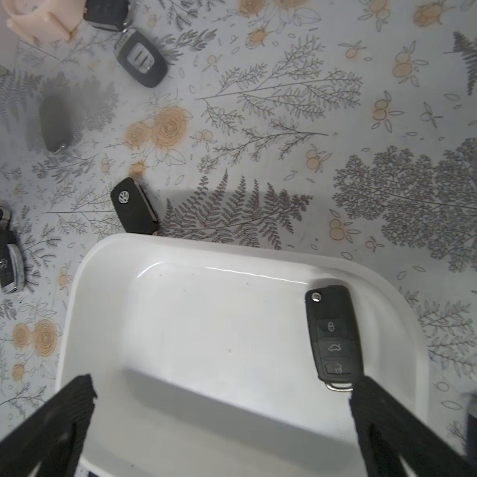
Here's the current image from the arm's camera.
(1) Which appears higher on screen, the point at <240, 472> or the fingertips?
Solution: The fingertips.
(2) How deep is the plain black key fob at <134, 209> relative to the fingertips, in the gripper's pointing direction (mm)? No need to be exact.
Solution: 188 mm.
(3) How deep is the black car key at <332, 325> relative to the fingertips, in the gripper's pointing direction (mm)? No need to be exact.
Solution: 83 mm.
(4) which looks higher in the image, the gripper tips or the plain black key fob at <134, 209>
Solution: The plain black key fob at <134, 209>.
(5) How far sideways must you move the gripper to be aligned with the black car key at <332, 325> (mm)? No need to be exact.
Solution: Right 79 mm.
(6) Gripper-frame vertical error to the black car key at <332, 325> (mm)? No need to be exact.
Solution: Down 49 mm.
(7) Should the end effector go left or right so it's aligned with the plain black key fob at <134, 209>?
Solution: Left.
